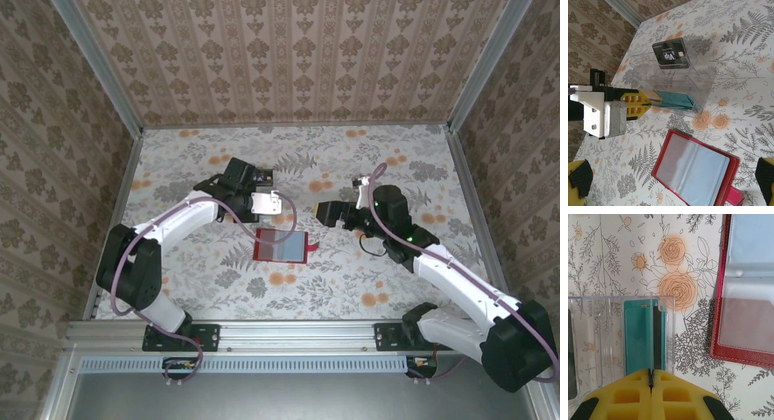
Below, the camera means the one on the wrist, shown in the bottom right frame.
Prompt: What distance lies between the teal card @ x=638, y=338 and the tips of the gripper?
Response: 49 millimeters

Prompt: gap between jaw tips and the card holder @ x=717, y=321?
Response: 92 millimeters

